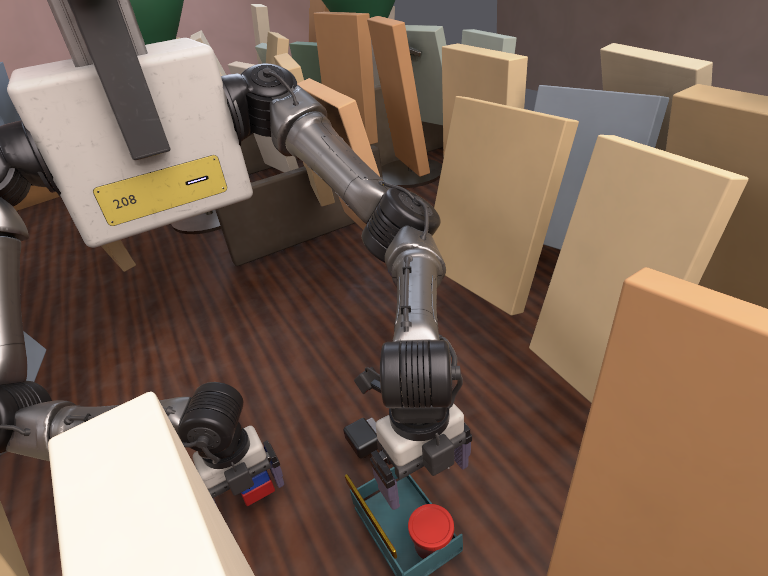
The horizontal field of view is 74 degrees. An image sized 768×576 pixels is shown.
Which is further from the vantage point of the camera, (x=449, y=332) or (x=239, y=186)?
(x=449, y=332)

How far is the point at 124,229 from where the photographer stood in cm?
87.5

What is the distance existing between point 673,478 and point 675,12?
4.660m

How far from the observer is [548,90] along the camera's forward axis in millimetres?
1015

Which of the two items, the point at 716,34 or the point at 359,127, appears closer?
the point at 359,127

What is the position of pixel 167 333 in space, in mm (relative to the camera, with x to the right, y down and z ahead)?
(-536, 113, 1252)

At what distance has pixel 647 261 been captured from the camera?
0.613 metres

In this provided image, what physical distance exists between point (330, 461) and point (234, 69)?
118.6 cm

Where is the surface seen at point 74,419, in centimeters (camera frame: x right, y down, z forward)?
(-42.5, 18.1, 69.5)

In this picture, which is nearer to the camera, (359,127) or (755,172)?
(755,172)

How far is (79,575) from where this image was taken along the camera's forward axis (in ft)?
0.589

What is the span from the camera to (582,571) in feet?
1.509

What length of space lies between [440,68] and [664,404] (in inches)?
60.81

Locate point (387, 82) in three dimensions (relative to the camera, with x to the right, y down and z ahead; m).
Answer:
(0.009, -0.554, 1.364)

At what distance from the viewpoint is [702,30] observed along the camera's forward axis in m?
3.775

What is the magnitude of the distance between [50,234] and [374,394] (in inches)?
58.94

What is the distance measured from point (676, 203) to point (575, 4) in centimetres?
493.3

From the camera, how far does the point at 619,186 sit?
0.638 m

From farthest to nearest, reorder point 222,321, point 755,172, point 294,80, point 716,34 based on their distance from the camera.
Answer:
1. point 716,34
2. point 222,321
3. point 294,80
4. point 755,172

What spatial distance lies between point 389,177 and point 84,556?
1.758m

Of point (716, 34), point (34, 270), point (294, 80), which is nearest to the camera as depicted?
point (294, 80)

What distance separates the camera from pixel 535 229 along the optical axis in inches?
32.66

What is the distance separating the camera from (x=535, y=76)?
5.308m
